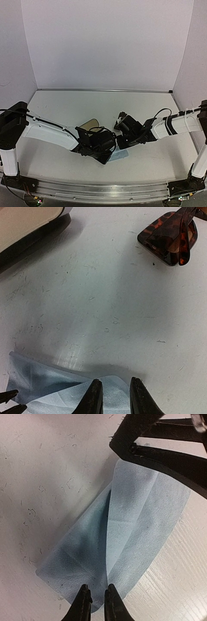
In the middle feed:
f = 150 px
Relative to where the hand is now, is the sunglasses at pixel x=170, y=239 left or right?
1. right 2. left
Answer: 1
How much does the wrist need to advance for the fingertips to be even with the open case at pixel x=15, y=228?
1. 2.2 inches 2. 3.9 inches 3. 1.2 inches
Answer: 2
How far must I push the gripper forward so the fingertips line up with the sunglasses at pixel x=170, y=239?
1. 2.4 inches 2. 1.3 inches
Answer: 1
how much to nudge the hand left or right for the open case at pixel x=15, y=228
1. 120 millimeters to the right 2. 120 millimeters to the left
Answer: 2
